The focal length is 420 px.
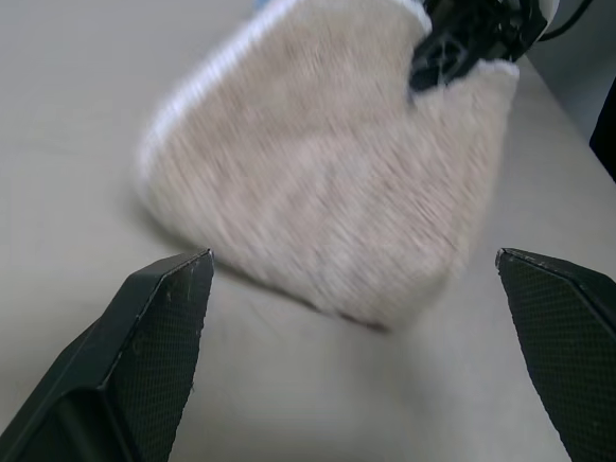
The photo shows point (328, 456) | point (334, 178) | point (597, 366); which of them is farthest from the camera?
point (334, 178)

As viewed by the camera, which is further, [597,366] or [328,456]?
[328,456]

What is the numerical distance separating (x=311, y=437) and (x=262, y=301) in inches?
1.73

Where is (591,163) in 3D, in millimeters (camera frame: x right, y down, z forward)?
(152, -36, 220)

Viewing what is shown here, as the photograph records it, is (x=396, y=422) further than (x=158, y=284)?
Yes

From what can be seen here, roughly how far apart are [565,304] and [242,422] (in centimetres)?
8.2

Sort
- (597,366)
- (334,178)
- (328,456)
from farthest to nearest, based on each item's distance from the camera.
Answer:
(334,178) > (328,456) > (597,366)

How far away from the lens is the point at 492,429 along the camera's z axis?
0.375 feet

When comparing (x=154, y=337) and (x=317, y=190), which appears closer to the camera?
(x=154, y=337)

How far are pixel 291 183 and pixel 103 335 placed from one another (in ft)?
0.282

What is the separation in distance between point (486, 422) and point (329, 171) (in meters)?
0.089

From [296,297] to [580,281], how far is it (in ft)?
0.278

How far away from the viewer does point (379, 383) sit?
0.402ft

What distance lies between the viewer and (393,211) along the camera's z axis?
136 millimetres

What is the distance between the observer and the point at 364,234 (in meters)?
0.136

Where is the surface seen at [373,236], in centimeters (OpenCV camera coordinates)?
(2.1, 0.2, 13.6)

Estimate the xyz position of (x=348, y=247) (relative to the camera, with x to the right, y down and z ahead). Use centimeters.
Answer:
(1.3, 0.5, 13.7)

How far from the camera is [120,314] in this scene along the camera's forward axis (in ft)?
0.221

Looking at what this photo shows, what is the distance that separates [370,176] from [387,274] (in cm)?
3.3

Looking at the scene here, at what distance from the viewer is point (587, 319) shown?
69 mm

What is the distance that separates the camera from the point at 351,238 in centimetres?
13.6

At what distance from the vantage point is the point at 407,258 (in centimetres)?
13.5

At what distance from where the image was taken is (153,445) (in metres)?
0.068
